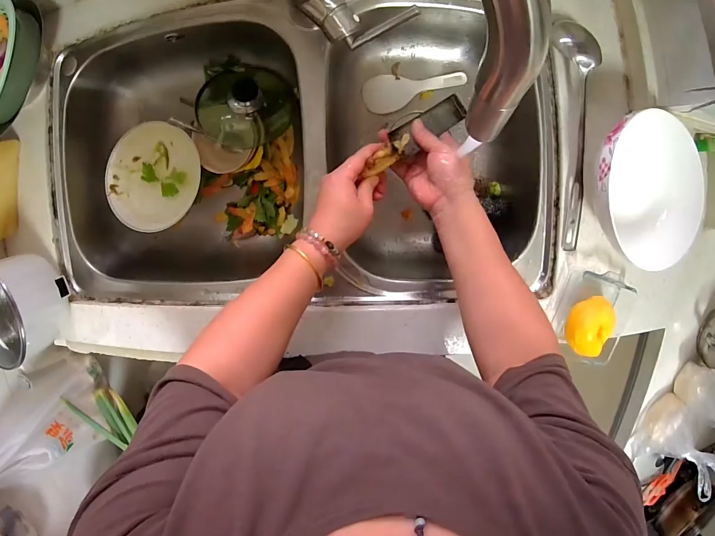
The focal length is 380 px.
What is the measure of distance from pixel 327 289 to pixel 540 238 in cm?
31.4

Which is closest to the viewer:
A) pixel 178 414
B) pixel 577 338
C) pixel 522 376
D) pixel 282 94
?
pixel 178 414

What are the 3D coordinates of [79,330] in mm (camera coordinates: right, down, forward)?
(-460, 113, 510)

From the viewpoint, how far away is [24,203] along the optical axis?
0.452 m

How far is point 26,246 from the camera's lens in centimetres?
47.0

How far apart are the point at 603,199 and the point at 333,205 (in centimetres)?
32.3

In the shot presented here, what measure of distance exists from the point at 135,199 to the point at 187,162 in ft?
0.400

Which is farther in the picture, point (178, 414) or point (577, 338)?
point (577, 338)

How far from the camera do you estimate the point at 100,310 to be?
50.3cm

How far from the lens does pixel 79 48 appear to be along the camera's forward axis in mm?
411

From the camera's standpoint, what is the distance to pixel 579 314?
0.458 meters

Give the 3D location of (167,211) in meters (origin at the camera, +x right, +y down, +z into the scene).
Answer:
(-0.314, -0.091, 0.571)

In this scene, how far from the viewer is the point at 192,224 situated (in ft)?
2.102

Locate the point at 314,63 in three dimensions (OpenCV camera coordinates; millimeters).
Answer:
(-51, -268, 446)

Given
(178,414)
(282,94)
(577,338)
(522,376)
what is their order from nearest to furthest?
1. (178,414)
2. (522,376)
3. (577,338)
4. (282,94)

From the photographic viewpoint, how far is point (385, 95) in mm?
583

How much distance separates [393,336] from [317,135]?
0.922ft

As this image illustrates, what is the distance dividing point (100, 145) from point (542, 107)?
74.6 centimetres

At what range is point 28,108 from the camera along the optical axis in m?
0.416

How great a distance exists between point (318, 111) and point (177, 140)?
267mm

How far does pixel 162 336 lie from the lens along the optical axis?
0.529m

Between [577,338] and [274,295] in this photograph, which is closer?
[274,295]

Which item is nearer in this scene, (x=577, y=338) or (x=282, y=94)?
(x=577, y=338)
